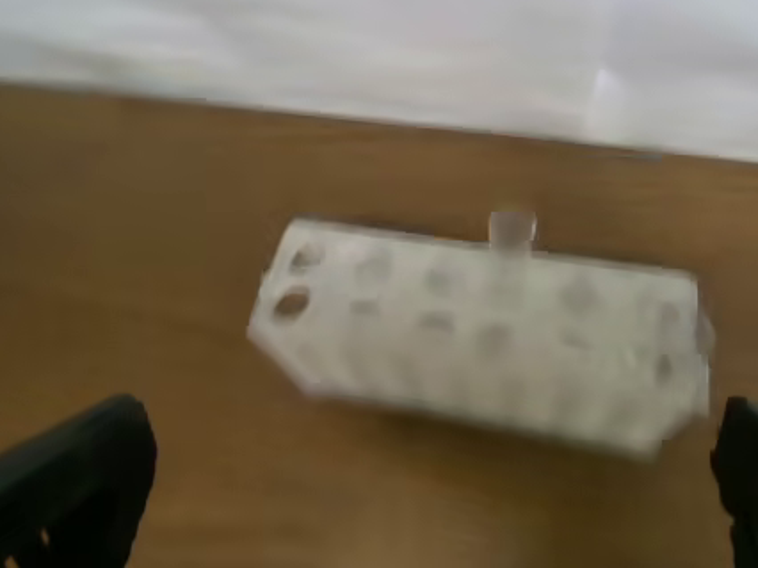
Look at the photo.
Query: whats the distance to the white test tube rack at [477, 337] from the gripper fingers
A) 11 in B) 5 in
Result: B) 5 in
